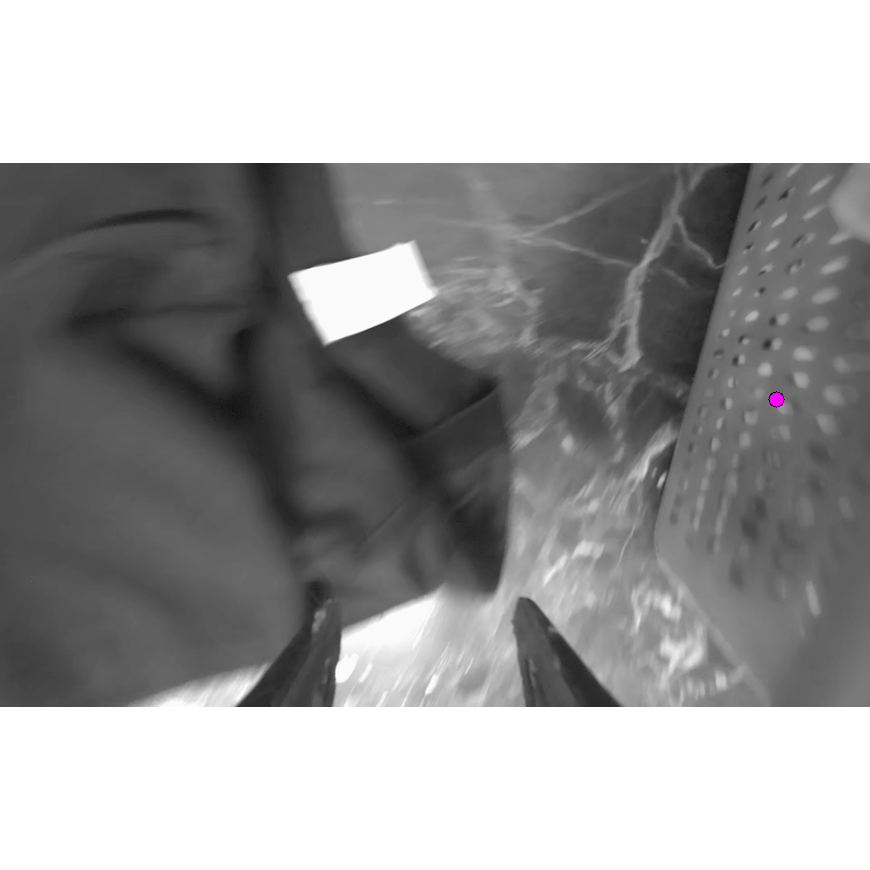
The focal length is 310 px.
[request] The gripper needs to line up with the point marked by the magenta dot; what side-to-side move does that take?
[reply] Close to 4.2 inches right.
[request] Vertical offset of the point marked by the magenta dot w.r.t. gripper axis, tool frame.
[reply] 2.2 inches up in the tool frame.
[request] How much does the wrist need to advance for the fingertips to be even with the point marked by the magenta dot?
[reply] It's 0.9 inches.
